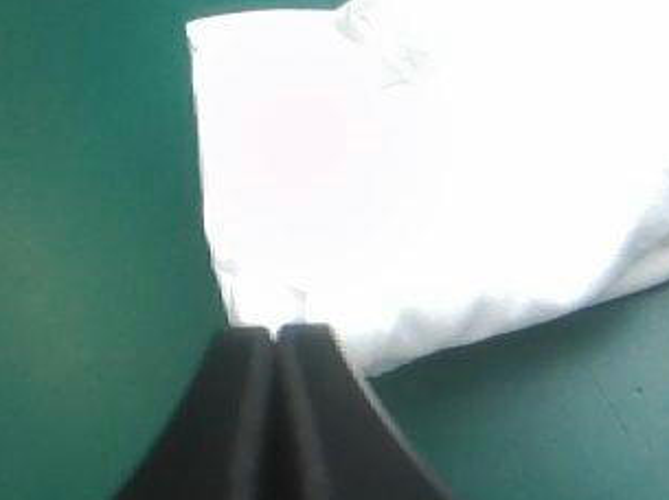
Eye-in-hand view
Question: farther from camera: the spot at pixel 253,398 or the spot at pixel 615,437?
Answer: the spot at pixel 615,437

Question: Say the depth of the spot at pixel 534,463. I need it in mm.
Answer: 396 millimetres

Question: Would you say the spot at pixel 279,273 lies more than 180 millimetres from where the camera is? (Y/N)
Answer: Y

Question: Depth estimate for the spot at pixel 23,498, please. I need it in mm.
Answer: 455 millimetres

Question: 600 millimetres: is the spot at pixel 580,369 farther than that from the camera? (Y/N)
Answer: N

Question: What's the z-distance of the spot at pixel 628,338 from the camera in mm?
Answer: 396 millimetres

